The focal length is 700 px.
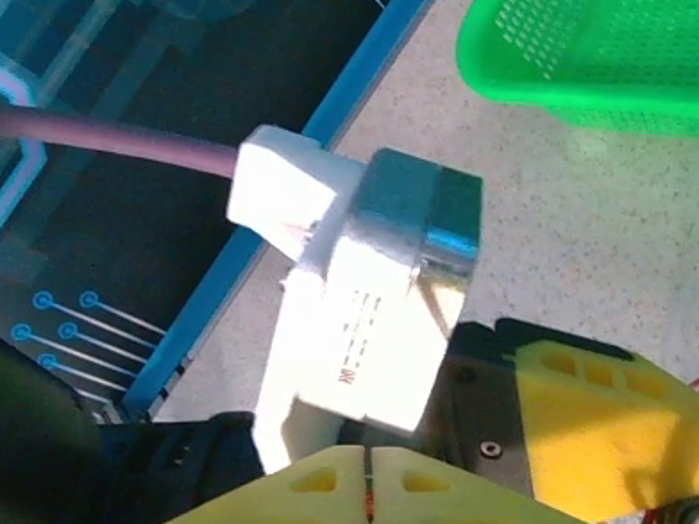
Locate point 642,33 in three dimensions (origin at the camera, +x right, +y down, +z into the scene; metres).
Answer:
(0.218, -0.170, 0.505)

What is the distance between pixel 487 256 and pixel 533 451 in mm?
341

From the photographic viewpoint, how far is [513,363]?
0.180 metres

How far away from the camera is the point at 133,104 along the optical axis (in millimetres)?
647

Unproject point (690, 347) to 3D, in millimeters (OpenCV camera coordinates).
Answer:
(195, 49, 398)

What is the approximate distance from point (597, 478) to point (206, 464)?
0.101m

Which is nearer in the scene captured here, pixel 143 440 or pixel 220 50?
pixel 143 440

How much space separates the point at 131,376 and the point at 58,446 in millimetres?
629

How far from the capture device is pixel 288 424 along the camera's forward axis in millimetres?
140

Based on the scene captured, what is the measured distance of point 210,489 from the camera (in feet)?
0.569

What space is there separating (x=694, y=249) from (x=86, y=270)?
534 mm

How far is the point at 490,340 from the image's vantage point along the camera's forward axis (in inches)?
7.38

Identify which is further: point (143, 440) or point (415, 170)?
point (143, 440)

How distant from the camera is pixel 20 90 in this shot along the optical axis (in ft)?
1.933

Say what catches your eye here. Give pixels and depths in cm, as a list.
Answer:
- green basket (648, 92): 36.9 cm

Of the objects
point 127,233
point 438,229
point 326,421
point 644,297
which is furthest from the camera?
point 127,233

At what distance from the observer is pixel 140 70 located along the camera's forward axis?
63.8 cm

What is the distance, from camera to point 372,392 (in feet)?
0.434
